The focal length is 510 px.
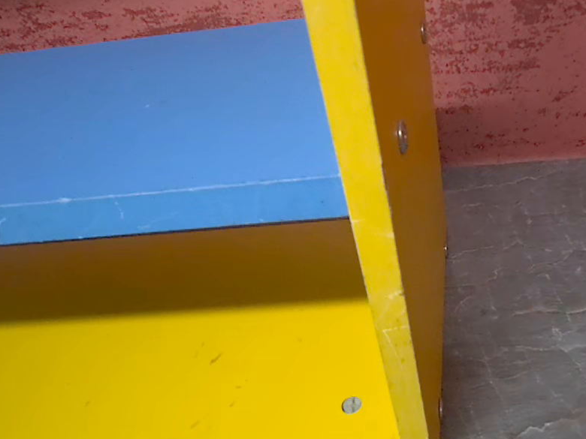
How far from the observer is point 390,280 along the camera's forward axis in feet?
0.494

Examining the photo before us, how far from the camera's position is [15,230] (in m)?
0.176

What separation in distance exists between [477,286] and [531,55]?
0.209 m

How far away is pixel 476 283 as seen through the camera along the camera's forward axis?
11.95 inches

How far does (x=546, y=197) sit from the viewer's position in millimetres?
361

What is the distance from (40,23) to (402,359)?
0.481 m

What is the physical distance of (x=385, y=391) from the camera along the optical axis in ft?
0.796

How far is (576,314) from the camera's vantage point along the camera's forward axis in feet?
0.844

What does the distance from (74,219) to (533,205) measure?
12.02 inches

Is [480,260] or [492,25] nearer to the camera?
[480,260]

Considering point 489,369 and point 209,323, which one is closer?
point 489,369

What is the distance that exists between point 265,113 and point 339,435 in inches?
5.36

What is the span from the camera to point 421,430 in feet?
0.609

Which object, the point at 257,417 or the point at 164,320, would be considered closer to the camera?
the point at 257,417

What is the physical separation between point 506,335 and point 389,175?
0.168 meters

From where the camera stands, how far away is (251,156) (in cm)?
16.2

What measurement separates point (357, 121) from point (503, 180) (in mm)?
311

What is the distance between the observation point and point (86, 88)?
0.274 m

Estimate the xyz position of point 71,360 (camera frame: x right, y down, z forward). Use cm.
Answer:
(-12.0, 7.8, 33.4)

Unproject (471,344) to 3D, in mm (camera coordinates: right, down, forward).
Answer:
(99, 65, 264)

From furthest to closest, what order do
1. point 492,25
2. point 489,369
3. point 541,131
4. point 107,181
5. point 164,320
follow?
point 541,131 > point 492,25 > point 164,320 > point 489,369 > point 107,181

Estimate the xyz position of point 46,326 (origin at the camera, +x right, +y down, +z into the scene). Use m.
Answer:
(-0.145, 0.065, 0.368)

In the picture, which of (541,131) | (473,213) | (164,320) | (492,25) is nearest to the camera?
(164,320)
